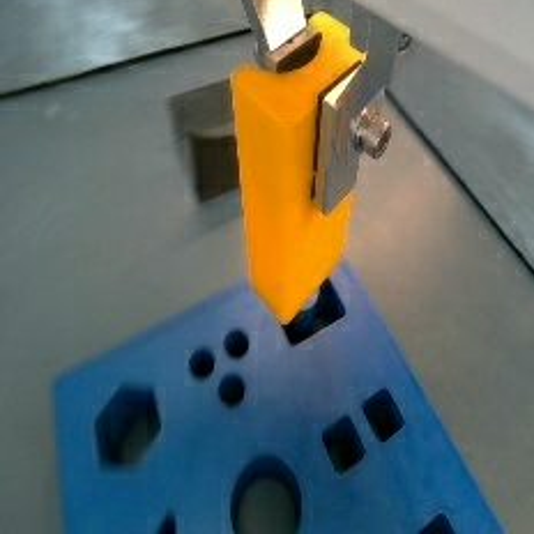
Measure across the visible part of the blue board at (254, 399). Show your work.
Physical size ≈ 24.9 cm
Opposite edges: (56, 399), (424, 399)
Apparent size = 424 - 56 = 368 px
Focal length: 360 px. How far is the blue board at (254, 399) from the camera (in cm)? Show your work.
Distance from the camera = focal length * physical size / apparent size = 360 * 24.9 / 368 = 24.4 cm
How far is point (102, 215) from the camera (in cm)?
37.7
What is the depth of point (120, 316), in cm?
32.3
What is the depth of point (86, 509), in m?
0.208
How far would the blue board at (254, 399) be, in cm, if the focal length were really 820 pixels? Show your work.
Distance from the camera = focal length * physical size / apparent size = 820 * 24.9 / 368 = 55.5 cm
